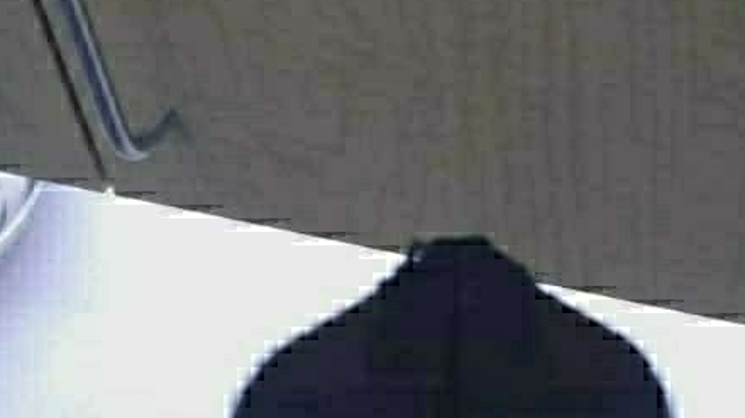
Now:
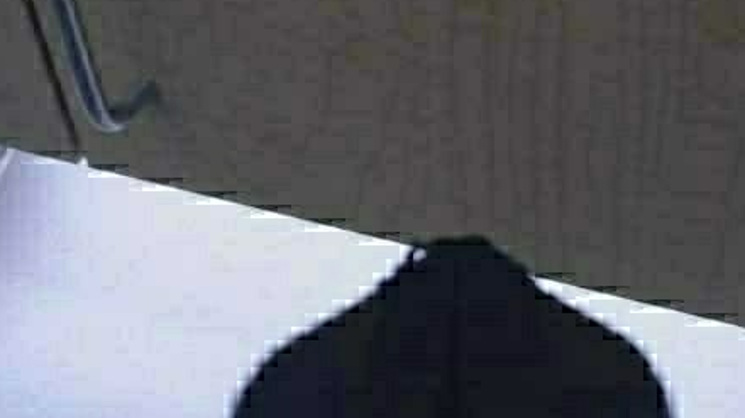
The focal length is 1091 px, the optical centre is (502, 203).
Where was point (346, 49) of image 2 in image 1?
[359, 70]
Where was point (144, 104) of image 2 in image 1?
[167, 131]
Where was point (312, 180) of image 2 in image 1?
[332, 199]
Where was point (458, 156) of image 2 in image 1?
[474, 171]
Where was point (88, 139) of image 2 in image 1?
[115, 168]
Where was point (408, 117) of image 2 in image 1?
[424, 134]
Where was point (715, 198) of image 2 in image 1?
[731, 205]
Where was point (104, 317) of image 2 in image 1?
[140, 338]
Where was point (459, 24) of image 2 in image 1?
[469, 41]
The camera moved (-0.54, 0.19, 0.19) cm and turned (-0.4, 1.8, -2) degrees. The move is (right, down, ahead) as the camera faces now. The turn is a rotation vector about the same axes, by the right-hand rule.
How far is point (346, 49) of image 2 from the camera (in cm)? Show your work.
Match in image 1: (359, 70)
Lens distortion: small
With the camera's turn undone = (359, 70) rotated by (0.4, -1.8, 2) degrees = (329, 56)
Parallax in x = 329 - 346 = -17 px
Pixels from centre = 329 - 502 = -173 px
Depth = (focal length × move right - pixels from centre × move ahead) / parallax = (1091 × (-0.54) - (-173) × 0.19) / (-17) = (-589.14 - (-32.87)) / (-17) = -556.27 / (-17) = 32.7 cm
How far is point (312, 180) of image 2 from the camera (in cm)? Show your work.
Match in image 1: (332, 199)
Lens distortion: small
With the camera's turn undone = (332, 199) rotated by (0.4, -1.8, 2) degrees = (297, 185)
Parallax in x = 297 - 312 = -15 px
Pixels from centre = 297 - 502 = -205 px
Depth = (focal length × move right - pixels from centre × move ahead) / parallax = (1091 × (-0.54) - (-205) × 0.19) / (-15) = (-589.14 - (-38.95)) / (-15) = -550.19 / (-15) = 36.7 cm
